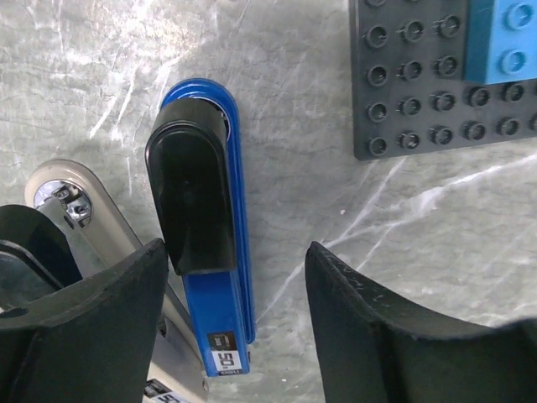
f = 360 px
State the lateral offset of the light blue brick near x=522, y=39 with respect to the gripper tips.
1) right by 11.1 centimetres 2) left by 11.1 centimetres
1)
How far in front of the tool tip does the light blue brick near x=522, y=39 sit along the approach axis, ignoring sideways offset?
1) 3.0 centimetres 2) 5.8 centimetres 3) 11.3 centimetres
2)
